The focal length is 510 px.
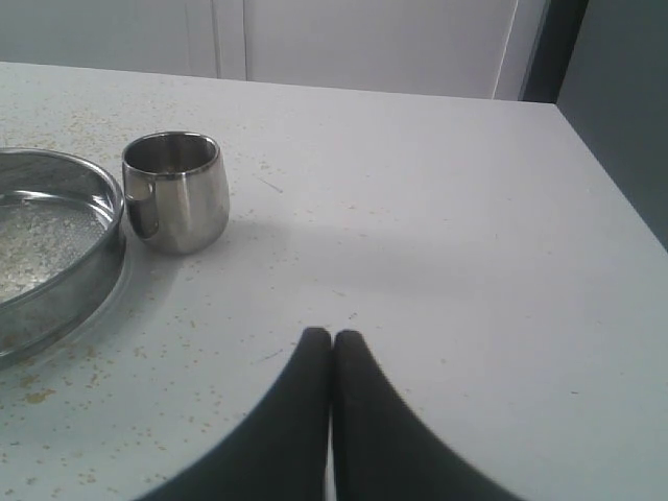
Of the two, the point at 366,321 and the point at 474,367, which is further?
the point at 366,321

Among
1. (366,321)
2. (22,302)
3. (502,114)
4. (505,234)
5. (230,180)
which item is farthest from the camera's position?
(502,114)

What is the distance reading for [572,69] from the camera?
93.0 centimetres

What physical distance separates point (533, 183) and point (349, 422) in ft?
1.638

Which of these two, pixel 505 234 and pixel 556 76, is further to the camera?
pixel 556 76

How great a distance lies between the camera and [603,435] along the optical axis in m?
0.295

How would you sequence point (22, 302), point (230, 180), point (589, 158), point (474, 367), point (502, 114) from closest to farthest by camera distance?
1. point (22, 302)
2. point (474, 367)
3. point (230, 180)
4. point (589, 158)
5. point (502, 114)

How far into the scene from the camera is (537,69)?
0.947 metres

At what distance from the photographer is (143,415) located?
0.954ft

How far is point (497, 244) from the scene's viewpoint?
439mm

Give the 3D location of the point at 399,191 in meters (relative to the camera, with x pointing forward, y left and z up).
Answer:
(0.505, -0.064, 0.037)

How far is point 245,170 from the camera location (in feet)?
1.723

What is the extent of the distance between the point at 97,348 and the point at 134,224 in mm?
97

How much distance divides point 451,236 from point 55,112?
49.1 centimetres

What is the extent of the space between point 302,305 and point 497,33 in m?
0.764

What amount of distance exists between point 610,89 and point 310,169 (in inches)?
20.70

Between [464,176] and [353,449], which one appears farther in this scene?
[464,176]

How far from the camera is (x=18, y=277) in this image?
0.372m

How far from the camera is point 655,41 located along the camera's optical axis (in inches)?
26.68

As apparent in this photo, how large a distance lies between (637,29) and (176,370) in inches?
29.62

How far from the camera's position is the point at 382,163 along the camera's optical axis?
550 millimetres

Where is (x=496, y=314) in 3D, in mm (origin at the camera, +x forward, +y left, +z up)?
(369, -116, -61)

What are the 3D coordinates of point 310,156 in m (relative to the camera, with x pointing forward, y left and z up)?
(0.559, 0.025, 0.080)
